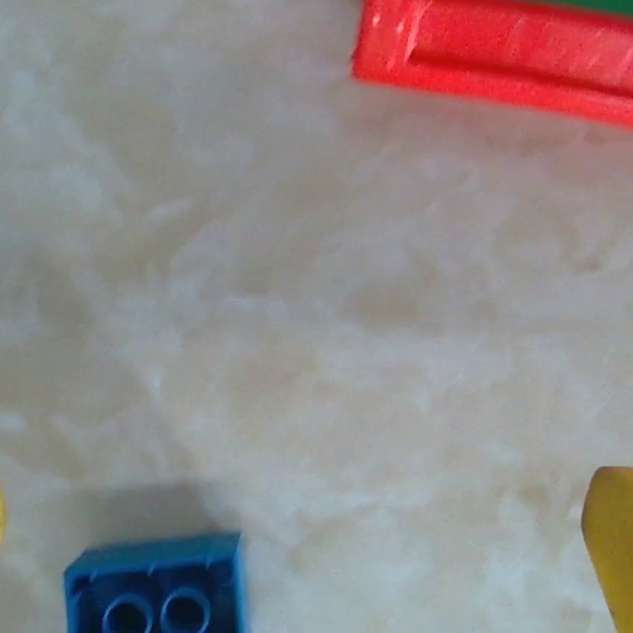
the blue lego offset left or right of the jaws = left: 1.3 inches
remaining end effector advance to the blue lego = 1.5 inches
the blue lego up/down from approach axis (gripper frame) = down: 3.0 inches
